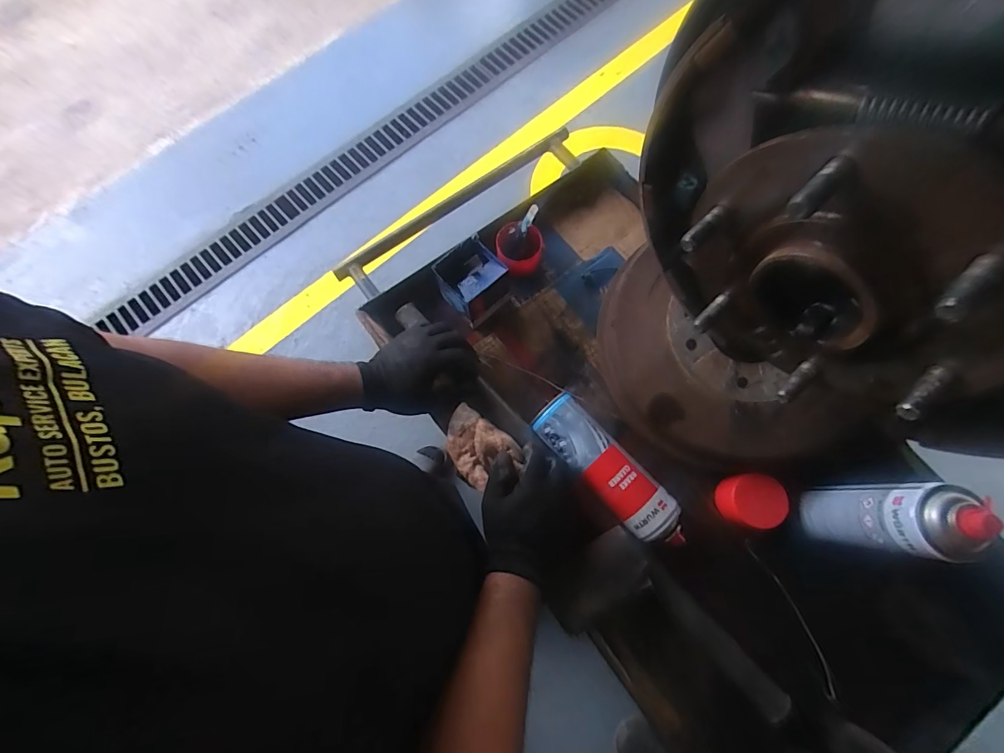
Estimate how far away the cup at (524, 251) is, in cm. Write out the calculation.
Endpoints: (519, 221), (519, 276)
Physical span ≈ 8.1 cm
Apparent span = 276 − 221 = 55 px
Focal length ≈ 440 px
Distance from the camera = focal length × physical span ÷ apparent span = 440 × 8.1 ÷ 55 = 64.8 cm
